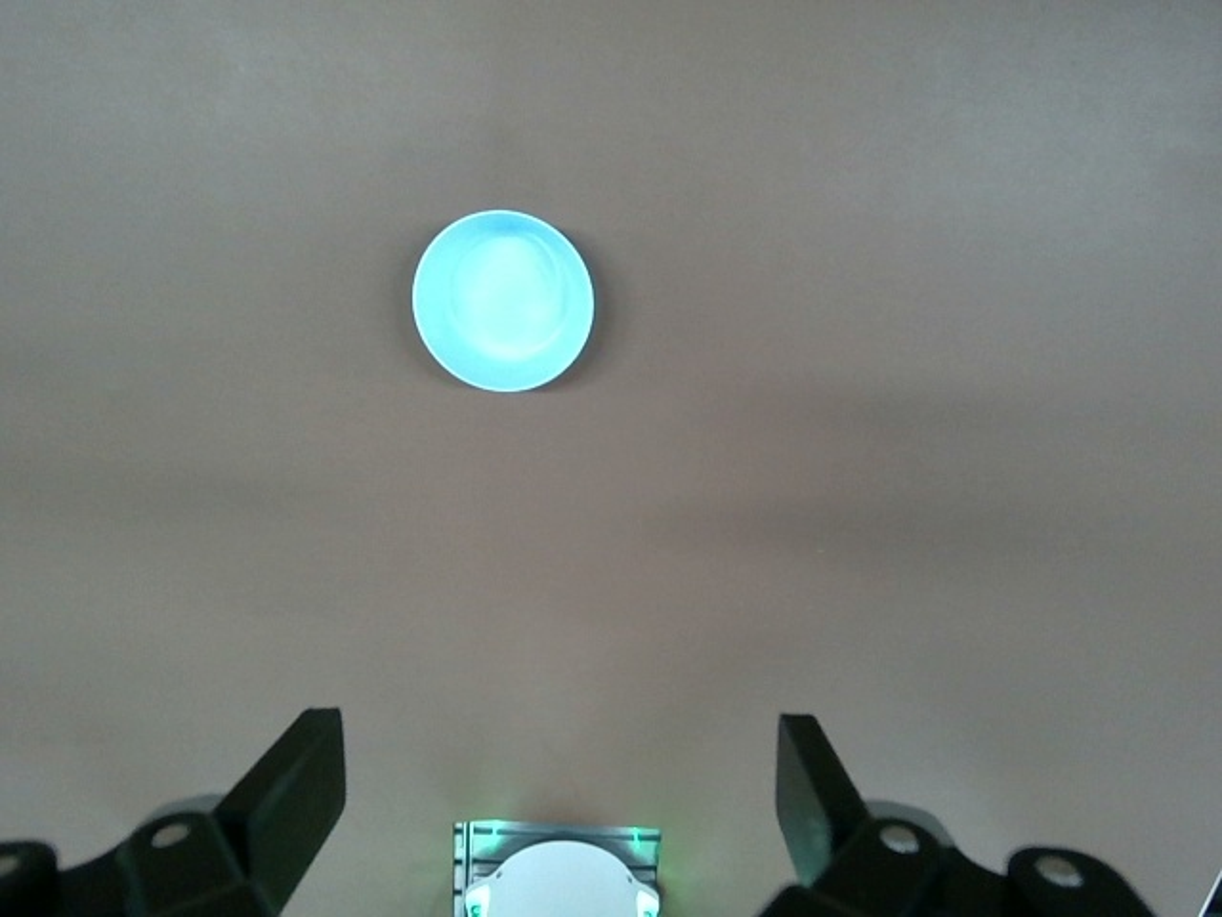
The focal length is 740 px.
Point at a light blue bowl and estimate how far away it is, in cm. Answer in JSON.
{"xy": [503, 291], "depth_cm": 53.1}
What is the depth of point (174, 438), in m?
0.560
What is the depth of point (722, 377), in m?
0.558
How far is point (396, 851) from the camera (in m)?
0.700
